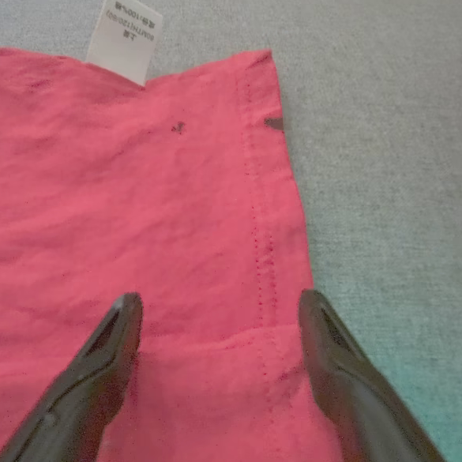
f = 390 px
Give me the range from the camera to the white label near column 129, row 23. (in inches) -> 6.5
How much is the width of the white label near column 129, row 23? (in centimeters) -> 2.6
